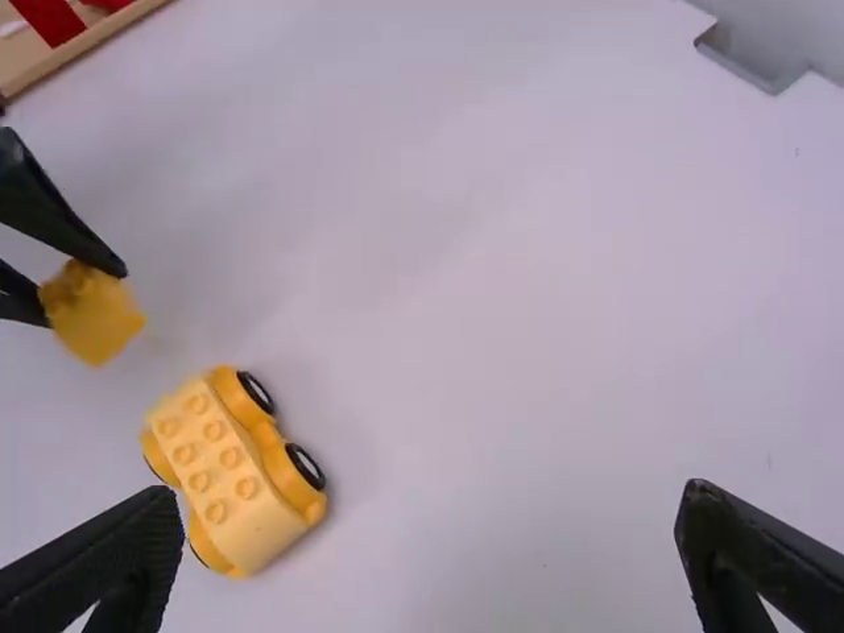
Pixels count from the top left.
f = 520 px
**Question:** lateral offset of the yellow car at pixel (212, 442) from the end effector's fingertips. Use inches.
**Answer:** Roughly 3.8 in to the left for the yellow car at pixel (212, 442).

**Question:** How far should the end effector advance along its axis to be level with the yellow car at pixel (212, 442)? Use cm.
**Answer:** 11.4 cm forward.

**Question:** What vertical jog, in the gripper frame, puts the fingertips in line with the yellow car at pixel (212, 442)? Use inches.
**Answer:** The up/down offset of the yellow car at pixel (212, 442) from the tool axis, in the gripper frame, is 3.0 in down.

